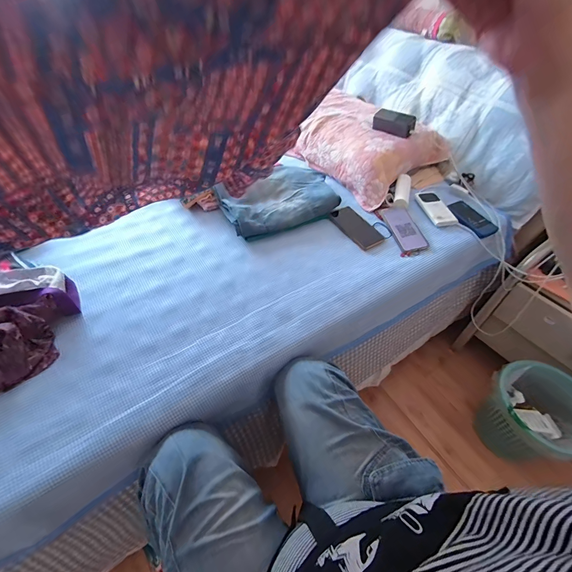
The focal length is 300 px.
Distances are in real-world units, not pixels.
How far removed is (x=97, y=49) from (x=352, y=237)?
683 millimetres

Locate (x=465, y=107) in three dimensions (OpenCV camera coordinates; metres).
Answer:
(0.576, -0.571, 0.962)

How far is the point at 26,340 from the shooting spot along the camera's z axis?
0.570 m

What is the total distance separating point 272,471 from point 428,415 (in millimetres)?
547

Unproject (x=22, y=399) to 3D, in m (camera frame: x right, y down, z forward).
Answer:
(-0.453, 0.195, 0.519)

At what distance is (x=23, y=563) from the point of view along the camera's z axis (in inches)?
19.96

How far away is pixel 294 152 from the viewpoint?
1.115 meters

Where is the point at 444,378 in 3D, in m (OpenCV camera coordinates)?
(0.576, 0.335, 1.076)

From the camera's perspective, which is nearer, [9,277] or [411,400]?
[9,277]

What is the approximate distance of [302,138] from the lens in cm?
108.1

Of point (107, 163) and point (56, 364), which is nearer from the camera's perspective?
point (107, 163)

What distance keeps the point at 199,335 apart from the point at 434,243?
65.3 centimetres

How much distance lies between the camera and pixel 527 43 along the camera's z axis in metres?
0.272

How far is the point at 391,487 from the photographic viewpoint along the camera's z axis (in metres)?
0.445

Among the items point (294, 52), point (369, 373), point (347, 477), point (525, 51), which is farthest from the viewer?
point (369, 373)

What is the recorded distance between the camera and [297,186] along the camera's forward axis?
0.888 metres

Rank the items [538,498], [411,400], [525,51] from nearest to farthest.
[538,498] → [525,51] → [411,400]

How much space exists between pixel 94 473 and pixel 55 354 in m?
0.232

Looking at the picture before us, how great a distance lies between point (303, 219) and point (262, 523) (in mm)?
685

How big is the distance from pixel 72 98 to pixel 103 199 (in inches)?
10.05

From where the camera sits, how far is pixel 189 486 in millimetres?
449

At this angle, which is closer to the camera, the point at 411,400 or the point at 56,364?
the point at 56,364

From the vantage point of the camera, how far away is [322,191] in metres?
0.874
